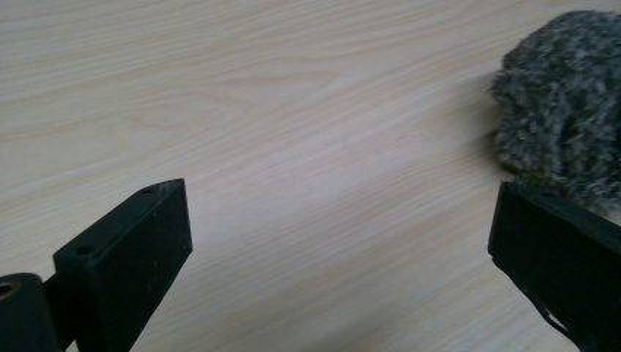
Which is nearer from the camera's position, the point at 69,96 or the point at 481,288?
the point at 481,288

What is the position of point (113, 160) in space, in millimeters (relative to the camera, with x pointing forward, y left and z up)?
(159, 99, 8)

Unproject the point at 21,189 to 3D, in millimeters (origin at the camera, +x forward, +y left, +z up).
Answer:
(148, 136, -6)

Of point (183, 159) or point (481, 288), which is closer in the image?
point (481, 288)

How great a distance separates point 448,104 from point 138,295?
185 mm

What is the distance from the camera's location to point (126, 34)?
0.21 m

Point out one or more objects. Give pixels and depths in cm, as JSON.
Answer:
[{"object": "cloth", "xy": [563, 94], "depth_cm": 13.2}]

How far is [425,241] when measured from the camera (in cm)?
14.5

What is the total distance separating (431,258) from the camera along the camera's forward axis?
0.463ft

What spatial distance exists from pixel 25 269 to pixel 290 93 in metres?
0.15

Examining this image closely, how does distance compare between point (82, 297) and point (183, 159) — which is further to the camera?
point (183, 159)

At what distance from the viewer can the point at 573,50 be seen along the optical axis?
5.14 inches

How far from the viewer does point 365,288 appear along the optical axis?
5.25 inches

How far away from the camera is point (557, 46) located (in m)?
0.14

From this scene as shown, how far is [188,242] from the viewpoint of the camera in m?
0.09

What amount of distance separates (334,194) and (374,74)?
91 millimetres

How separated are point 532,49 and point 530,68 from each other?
11 millimetres

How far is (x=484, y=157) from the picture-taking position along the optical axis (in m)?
0.17
